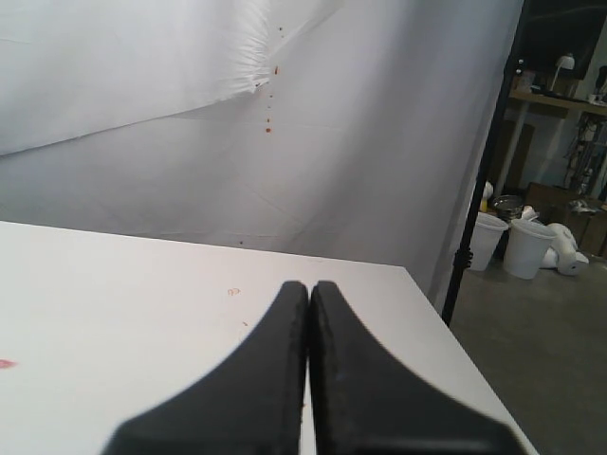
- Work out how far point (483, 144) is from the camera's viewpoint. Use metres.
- 1.058 m
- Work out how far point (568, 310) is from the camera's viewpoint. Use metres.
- 2.724 m
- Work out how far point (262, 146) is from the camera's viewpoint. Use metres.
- 1.006 m
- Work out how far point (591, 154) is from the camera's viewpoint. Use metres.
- 4.032 m
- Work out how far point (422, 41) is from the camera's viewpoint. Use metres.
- 0.982 m
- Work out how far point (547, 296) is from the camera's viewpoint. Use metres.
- 2.869 m
